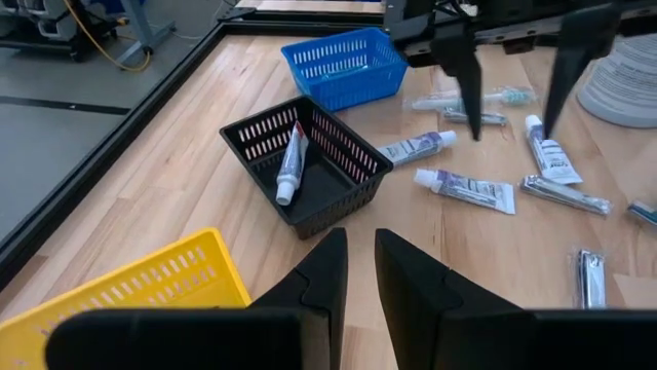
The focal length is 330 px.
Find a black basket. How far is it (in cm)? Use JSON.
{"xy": [345, 168], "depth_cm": 36.4}
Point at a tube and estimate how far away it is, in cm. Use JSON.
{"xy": [489, 194], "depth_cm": 33.5}
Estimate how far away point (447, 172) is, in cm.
34.4
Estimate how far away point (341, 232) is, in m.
0.10
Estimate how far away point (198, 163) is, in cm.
39.4
